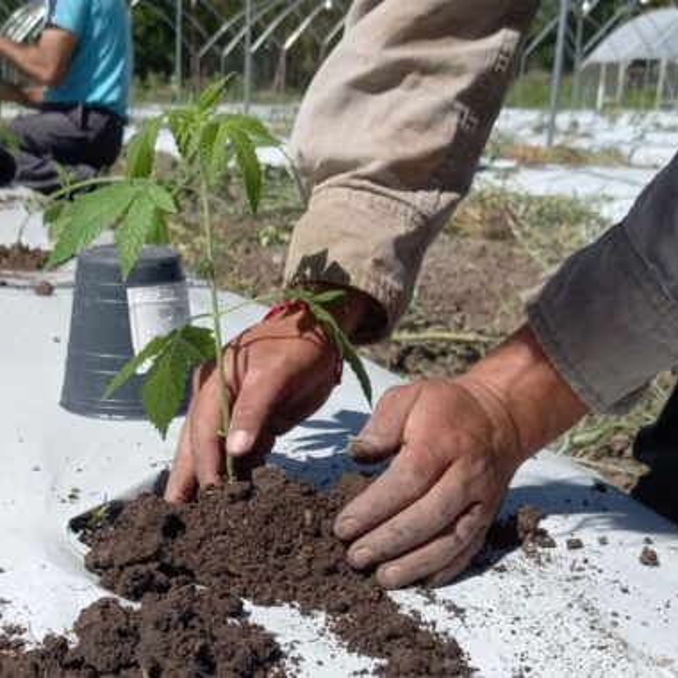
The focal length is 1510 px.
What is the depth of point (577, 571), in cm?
115.1
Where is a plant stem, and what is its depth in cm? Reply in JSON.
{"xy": [214, 314], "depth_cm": 113.3}
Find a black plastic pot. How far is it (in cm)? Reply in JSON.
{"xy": [118, 327], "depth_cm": 139.5}
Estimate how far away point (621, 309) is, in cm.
106.4
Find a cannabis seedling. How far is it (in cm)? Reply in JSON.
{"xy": [148, 225], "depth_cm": 111.6}
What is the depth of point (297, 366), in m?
1.136
